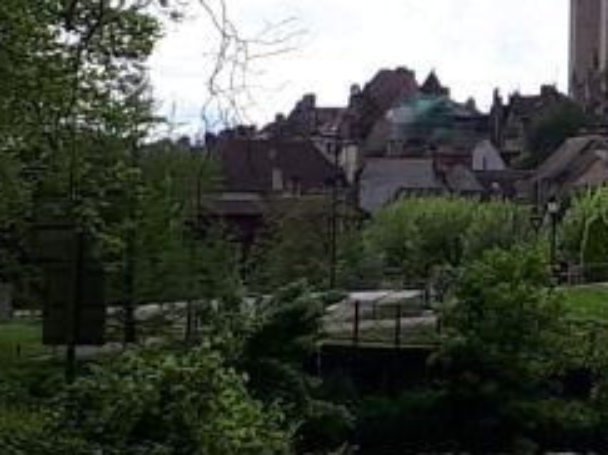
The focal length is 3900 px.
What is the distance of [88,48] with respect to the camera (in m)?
32.6

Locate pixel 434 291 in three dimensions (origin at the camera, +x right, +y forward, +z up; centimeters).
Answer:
(192, 5737, -94)

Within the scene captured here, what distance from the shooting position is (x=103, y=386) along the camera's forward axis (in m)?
21.6

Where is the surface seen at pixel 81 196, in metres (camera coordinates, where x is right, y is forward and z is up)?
(-1.53, 27.28, 0.22)

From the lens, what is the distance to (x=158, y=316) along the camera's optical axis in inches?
1696

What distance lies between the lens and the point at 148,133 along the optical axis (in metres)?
44.0

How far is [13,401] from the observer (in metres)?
21.6

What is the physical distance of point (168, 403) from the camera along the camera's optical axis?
21.8 metres

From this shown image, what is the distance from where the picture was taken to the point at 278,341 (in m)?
44.0

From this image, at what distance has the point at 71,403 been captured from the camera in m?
21.7

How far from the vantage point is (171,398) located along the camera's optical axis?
2184 centimetres
